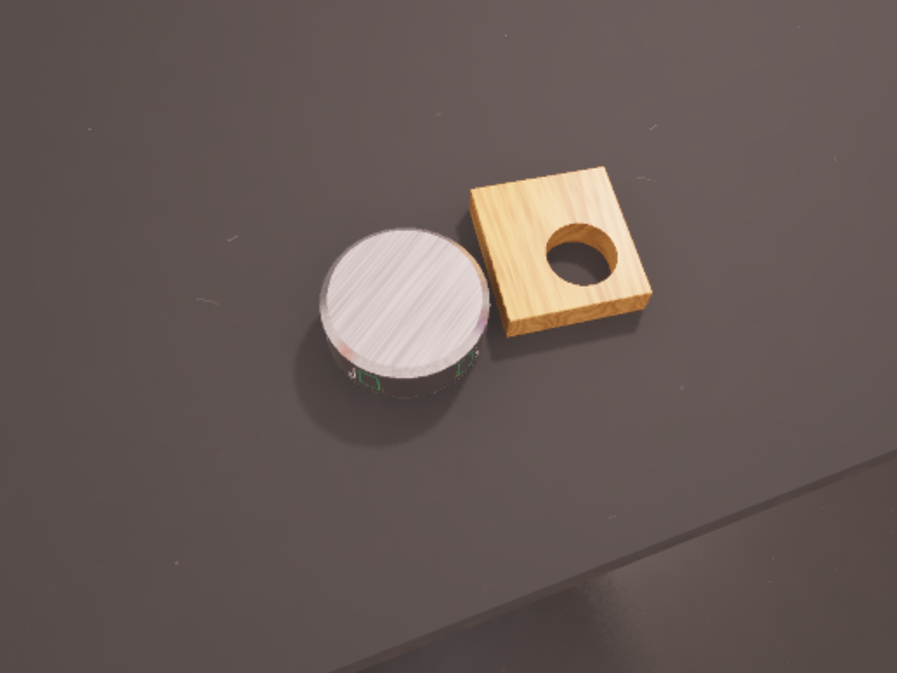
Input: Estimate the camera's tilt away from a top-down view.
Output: 25°
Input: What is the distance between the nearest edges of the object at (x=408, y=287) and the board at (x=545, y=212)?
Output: 0.8cm
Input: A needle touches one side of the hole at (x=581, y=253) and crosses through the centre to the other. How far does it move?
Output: 4.0cm
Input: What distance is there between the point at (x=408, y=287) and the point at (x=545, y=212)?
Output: 9.4cm
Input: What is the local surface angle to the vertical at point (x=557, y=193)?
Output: 90°
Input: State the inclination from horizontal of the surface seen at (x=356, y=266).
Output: 0°
